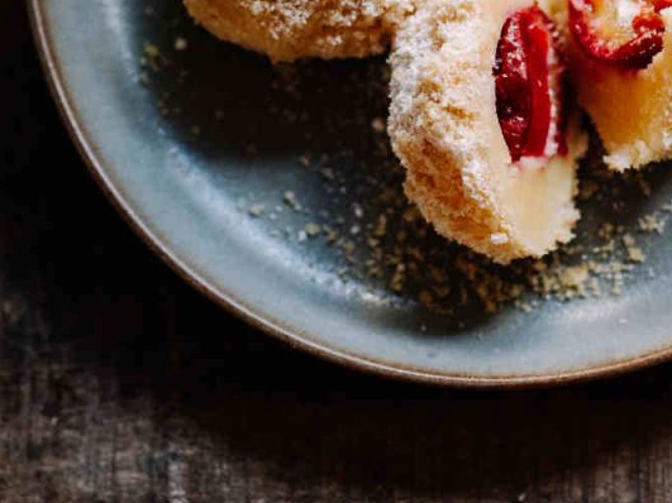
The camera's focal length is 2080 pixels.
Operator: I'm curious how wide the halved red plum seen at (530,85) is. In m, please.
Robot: 0.017 m
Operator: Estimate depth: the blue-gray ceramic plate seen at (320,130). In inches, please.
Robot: 21.4 in
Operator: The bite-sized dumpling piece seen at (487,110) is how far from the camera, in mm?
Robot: 509 mm
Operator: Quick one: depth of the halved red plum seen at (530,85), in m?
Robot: 0.514 m
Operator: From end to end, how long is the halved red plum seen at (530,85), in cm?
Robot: 3.8 cm
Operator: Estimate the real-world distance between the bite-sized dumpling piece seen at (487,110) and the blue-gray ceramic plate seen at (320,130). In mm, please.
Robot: 57 mm
